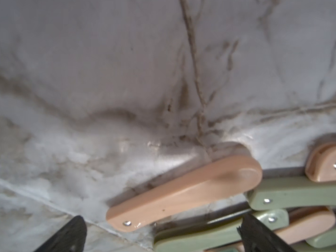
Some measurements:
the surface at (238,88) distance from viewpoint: 0.076 m
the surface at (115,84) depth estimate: 0.072 m
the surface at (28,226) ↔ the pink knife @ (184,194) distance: 0.121 m
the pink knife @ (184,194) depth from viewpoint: 0.090 m
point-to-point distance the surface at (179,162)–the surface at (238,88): 0.049 m
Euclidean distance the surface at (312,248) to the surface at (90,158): 0.180 m
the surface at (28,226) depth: 0.112 m
